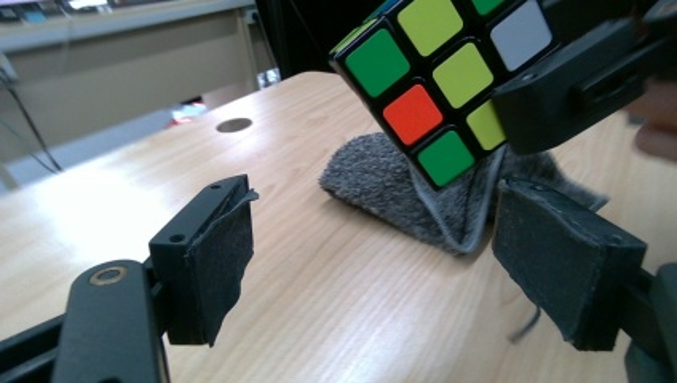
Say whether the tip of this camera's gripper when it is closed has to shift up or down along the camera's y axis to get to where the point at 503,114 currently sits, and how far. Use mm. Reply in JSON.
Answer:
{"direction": "up", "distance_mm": 26}

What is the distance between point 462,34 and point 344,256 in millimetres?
183

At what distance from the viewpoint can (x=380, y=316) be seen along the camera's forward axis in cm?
20.7

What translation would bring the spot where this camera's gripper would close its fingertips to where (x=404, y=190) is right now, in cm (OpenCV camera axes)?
(4.0, -0.3, 15.0)

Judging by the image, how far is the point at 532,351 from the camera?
0.182m

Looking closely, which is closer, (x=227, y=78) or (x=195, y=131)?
(x=195, y=131)

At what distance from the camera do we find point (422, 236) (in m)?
0.256

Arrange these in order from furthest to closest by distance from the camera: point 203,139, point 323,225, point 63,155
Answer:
point 63,155 > point 203,139 > point 323,225

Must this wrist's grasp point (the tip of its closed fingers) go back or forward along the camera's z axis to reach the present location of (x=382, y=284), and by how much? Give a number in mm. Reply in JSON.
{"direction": "forward", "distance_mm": 116}

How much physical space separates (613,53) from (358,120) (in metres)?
0.367

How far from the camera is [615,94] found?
98 millimetres

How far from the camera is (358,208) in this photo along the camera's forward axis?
29.8cm

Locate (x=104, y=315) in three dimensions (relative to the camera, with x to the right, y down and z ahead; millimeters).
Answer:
(-34, 18, 50)

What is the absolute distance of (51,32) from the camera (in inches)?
46.28

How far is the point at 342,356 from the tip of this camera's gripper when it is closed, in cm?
11.7

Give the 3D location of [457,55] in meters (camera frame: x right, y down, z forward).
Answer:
(0.034, -0.039, 0.098)

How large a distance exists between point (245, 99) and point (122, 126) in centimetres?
118.0

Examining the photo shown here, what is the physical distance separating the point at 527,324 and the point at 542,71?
154mm

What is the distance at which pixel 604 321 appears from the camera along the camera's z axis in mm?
70

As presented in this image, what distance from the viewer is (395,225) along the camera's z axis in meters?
0.275

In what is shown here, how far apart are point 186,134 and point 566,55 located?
17.94 inches

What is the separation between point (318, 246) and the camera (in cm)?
26.2

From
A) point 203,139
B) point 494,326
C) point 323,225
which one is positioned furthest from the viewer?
point 203,139

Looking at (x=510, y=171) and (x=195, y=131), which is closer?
(x=510, y=171)

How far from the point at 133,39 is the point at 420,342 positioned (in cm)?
164.7

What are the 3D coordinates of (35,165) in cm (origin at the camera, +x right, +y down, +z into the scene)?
(-109.9, -9.6, 125.0)
